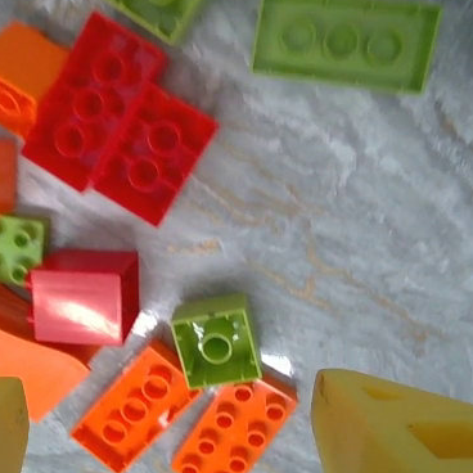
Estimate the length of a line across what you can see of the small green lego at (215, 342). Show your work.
True size ≈ 3.6 cm
Edge pixels: (206, 299), (224, 384)
Apparent size = √((224 - 206)² + (384 - 299)²) = 87 px
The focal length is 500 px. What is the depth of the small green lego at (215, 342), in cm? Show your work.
Distance = focal length × true size / apparent size = 500 × 3.6 / 87 = 20.7 cm
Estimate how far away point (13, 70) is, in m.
0.191
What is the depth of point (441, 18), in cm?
18.8
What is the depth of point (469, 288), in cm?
20.5
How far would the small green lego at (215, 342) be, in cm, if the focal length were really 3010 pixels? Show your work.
Distance = focal length × true size / apparent size = 3010 × 3.6 / 87 = 124.6 cm
